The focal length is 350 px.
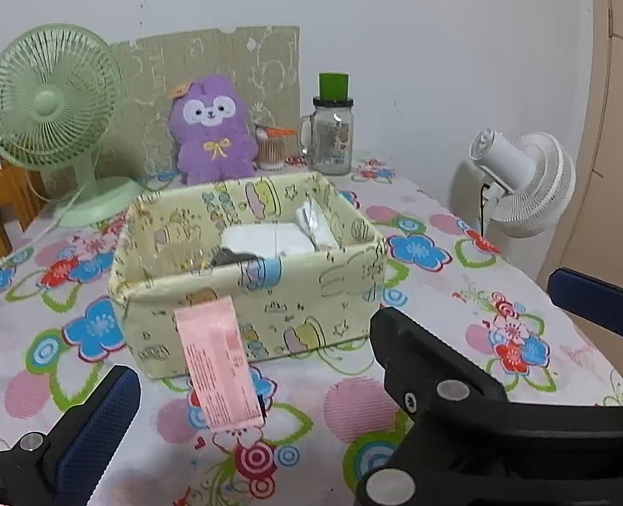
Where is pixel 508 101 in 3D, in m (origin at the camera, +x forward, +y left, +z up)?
(0.809, -0.573, 0.437)

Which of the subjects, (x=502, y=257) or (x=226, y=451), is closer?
(x=226, y=451)

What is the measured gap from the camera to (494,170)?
27.98 inches

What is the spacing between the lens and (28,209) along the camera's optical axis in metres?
0.52

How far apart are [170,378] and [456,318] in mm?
265

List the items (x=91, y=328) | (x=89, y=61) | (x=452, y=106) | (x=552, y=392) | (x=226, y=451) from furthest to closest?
1. (x=452, y=106)
2. (x=89, y=61)
3. (x=91, y=328)
4. (x=552, y=392)
5. (x=226, y=451)

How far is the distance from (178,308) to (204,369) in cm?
4.3

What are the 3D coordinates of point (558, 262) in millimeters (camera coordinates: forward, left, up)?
(1139, -1004, -22)

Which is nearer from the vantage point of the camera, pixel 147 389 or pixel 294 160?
pixel 147 389

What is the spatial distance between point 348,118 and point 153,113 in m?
0.37

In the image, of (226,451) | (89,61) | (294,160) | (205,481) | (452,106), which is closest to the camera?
(205,481)

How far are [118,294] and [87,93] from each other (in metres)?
0.34

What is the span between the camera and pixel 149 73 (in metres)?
0.53

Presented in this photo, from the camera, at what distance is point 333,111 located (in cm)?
55.9

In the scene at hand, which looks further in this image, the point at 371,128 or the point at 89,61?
the point at 371,128

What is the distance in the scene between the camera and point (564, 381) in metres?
0.24

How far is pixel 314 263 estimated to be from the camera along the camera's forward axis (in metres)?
0.22

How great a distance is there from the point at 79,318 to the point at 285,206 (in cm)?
24.8

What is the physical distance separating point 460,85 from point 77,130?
2.721 ft

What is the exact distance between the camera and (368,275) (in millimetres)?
248

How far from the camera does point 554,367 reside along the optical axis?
25.7 centimetres

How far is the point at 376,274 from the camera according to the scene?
251 mm

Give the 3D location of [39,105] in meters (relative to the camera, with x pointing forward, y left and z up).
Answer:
(0.309, 0.341, 0.197)
